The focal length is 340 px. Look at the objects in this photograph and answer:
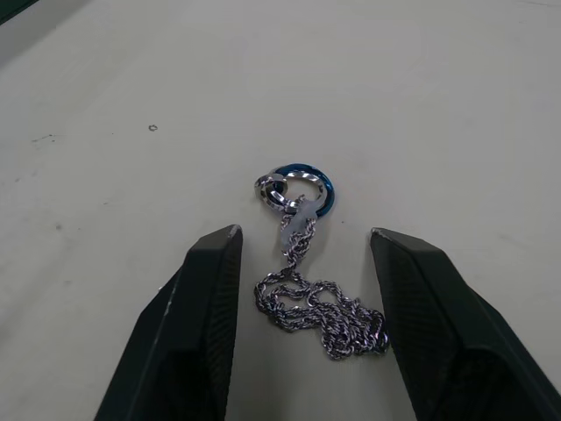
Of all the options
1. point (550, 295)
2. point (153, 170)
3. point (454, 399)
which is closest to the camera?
point (454, 399)

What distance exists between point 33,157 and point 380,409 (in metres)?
0.135

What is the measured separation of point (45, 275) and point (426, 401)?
103mm

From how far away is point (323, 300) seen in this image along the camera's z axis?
0.307ft

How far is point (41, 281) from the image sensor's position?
0.318ft

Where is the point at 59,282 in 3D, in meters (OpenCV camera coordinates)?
(-0.063, 0.020, 0.097)

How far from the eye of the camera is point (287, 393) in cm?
8.2

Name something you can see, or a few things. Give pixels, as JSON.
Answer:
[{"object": "silver chain", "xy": [319, 303]}]

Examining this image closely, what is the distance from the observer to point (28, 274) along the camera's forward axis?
9.8cm

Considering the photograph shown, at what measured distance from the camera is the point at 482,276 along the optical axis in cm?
9.8

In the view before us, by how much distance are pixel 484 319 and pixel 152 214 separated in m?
0.093

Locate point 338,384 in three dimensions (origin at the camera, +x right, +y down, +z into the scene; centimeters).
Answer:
(1.4, 4.2, 8.2)

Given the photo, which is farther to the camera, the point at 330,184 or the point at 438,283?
the point at 330,184

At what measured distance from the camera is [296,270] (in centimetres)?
9.9

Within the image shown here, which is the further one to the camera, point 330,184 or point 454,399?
point 330,184

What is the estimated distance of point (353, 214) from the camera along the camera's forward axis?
11.1cm

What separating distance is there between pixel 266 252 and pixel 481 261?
0.064 meters

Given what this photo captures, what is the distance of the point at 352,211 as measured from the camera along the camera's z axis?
0.111 metres
